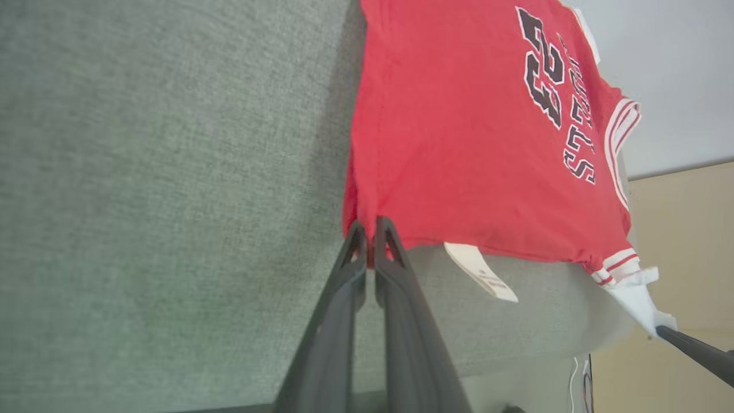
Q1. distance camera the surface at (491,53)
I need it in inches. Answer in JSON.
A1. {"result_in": 8.1}

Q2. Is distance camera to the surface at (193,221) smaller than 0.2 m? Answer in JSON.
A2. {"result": true}

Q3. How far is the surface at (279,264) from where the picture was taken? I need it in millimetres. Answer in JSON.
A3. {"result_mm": 120}

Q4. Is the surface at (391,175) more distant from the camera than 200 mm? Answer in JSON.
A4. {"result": false}

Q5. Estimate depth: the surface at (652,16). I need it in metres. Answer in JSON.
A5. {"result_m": 0.522}

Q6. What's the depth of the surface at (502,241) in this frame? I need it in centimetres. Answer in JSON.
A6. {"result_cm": 20.5}

